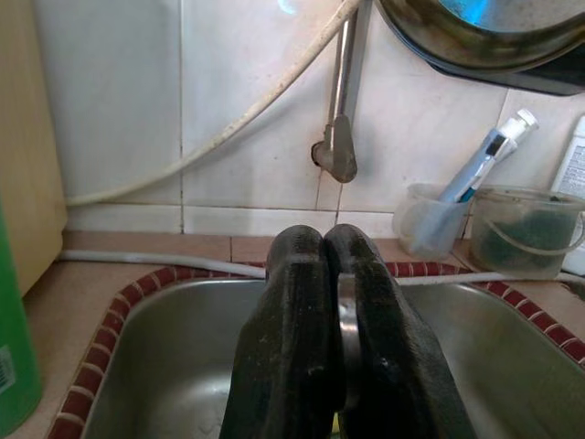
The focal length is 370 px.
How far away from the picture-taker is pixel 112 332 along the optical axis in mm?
286

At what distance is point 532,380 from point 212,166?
0.392 metres

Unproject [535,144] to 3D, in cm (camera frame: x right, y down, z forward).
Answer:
(31.1, -9.4, 47.3)

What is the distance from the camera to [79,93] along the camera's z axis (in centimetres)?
35.8

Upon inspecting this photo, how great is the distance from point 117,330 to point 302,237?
0.259 meters

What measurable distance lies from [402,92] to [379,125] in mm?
44

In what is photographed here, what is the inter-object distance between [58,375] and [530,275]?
1.500 ft

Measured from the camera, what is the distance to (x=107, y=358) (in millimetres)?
266

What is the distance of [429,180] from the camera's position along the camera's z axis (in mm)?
467

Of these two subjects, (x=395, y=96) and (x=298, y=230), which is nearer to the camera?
(x=298, y=230)

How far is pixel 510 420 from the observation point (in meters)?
0.377

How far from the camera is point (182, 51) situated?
36.2 centimetres

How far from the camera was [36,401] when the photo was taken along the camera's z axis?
21.6 centimetres

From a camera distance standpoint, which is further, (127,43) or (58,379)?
(127,43)

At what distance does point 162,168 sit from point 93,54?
0.124 metres

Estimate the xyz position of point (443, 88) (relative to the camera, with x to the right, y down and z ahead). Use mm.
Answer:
(172, -149, 424)

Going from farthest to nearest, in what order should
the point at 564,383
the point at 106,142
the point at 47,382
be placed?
1. the point at 106,142
2. the point at 564,383
3. the point at 47,382

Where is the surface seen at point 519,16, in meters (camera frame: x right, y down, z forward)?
(0.205, -0.183, 0.333)

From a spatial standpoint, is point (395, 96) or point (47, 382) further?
point (395, 96)

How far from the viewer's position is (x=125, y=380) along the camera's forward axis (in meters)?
0.292

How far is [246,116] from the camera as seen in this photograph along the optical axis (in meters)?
0.362

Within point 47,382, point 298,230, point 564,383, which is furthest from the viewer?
point 564,383

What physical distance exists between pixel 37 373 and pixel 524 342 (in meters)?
0.413
